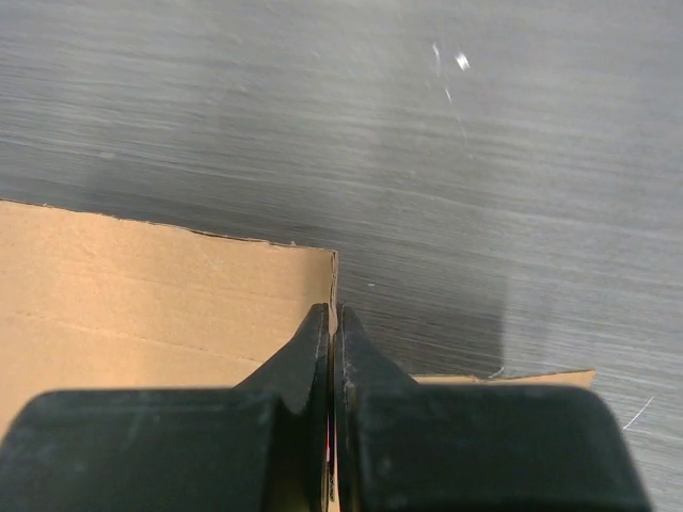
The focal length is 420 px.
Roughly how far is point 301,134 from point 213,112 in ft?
0.216

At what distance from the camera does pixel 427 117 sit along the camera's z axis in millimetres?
283

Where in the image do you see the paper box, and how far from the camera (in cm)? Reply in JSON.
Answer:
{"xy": [140, 289], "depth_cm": 18.2}

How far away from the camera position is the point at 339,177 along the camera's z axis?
289 millimetres

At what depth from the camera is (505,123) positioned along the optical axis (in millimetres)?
277

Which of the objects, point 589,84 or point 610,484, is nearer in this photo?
point 610,484

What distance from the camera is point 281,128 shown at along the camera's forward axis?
293mm

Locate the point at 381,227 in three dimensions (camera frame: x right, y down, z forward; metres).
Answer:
(0.031, -0.023, 0.286)

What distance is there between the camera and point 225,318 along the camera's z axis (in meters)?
0.178

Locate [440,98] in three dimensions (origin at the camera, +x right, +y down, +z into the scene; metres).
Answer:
(0.070, -0.109, 0.282)

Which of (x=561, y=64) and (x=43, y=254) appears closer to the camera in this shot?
(x=43, y=254)

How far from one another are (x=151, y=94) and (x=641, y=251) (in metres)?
0.354

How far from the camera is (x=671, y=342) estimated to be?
0.877 feet

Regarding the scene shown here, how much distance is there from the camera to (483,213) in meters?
0.279

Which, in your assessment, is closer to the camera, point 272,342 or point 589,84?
point 272,342

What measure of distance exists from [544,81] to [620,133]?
0.059 meters

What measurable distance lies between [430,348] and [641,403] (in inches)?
5.50

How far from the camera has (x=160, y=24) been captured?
0.302m
